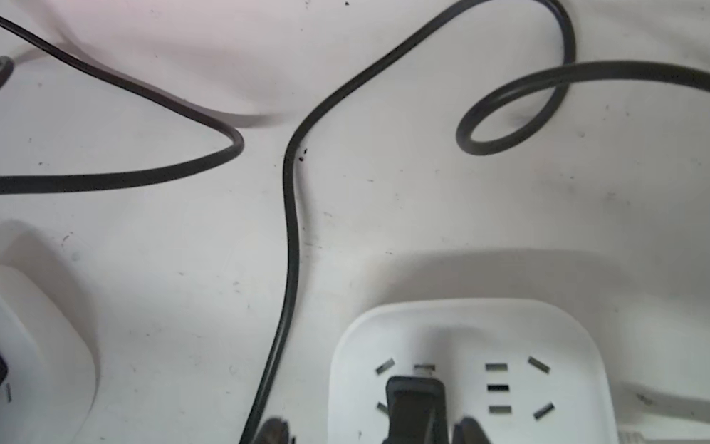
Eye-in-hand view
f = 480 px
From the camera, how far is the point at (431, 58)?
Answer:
about 0.224 meters
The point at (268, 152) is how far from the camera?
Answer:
about 0.235 meters
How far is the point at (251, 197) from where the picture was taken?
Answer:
about 0.234 meters
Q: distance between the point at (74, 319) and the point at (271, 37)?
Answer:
about 0.164 meters
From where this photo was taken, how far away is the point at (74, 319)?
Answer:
about 0.245 meters
